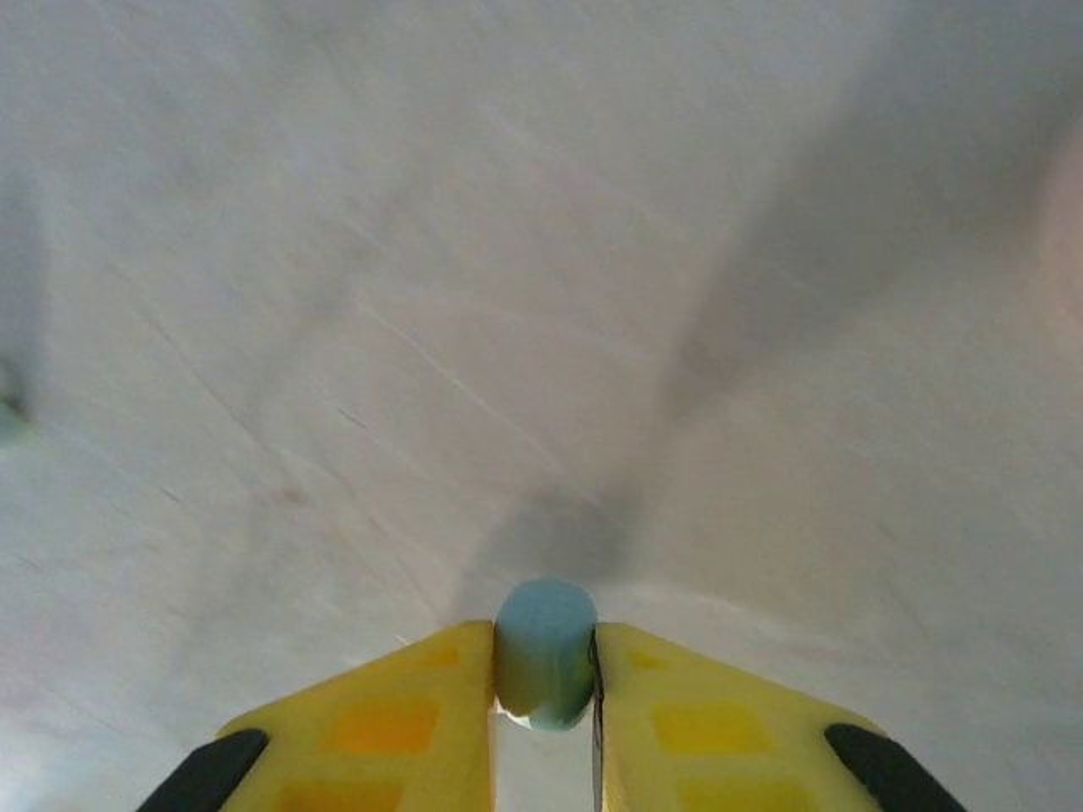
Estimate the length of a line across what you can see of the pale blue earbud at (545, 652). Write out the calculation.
Real size ≈ 2.1 cm
Endpoints: (545, 577), (545, 729)
Apparent size = 729 - 577 = 152 px
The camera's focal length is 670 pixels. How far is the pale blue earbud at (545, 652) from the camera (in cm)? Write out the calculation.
Distance from the camera = focal length * real size / apparent size = 670 * 2.1 / 152 = 9.3 cm
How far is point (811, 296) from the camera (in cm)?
8.7
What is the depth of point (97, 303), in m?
0.137
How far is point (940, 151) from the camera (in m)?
0.078
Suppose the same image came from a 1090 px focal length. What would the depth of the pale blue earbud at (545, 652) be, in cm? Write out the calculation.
Distance from the camera = focal length * real size / apparent size = 1090 * 2.1 / 152 = 15.1 cm
